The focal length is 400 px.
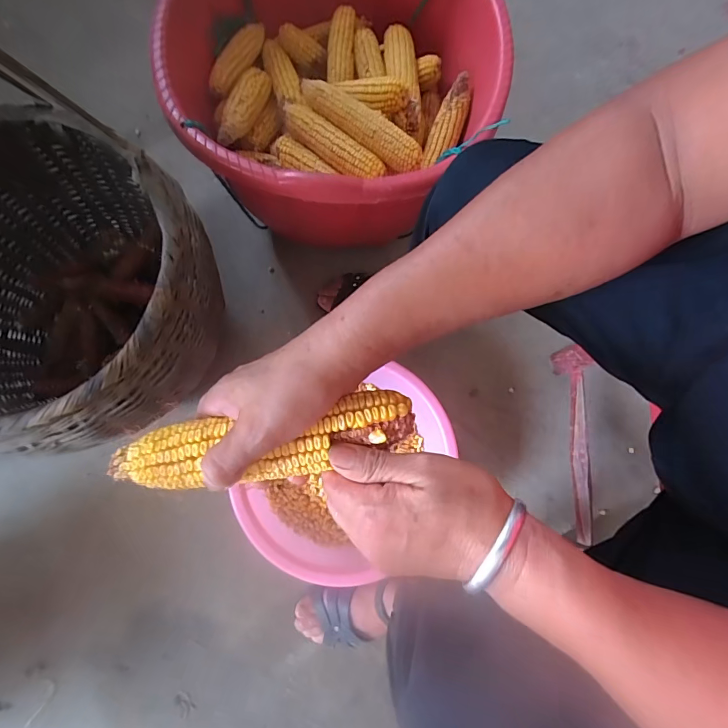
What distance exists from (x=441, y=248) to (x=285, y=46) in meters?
0.64

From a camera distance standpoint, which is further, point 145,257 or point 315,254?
point 315,254

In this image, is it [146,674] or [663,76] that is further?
[146,674]

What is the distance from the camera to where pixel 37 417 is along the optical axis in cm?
39.1

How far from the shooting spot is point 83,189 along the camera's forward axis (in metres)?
0.61

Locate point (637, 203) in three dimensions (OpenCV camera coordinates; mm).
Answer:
(148, -87, 215)

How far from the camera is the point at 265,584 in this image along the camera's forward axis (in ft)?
2.15

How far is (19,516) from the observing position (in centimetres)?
65.1

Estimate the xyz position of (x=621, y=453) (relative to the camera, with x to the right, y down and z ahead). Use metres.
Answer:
(0.474, 0.165, 0.731)

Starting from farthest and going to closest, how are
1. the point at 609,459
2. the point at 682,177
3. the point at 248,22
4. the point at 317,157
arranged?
the point at 609,459 > the point at 248,22 > the point at 317,157 > the point at 682,177

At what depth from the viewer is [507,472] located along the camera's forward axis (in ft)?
2.34

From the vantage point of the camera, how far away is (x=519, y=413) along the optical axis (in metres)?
0.74

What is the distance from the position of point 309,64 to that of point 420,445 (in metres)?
0.67

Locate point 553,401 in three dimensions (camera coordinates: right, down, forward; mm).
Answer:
(356, 70, 747)

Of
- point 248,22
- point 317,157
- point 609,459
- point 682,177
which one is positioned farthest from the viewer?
point 609,459

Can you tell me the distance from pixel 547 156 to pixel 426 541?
0.23 m

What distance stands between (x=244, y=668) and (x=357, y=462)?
59.3cm

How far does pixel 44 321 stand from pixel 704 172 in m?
0.86

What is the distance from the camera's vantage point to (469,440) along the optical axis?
0.72 metres

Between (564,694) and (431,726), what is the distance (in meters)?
0.09

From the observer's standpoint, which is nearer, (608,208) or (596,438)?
(608,208)

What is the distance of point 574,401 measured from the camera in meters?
0.69

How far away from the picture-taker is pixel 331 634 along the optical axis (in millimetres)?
608
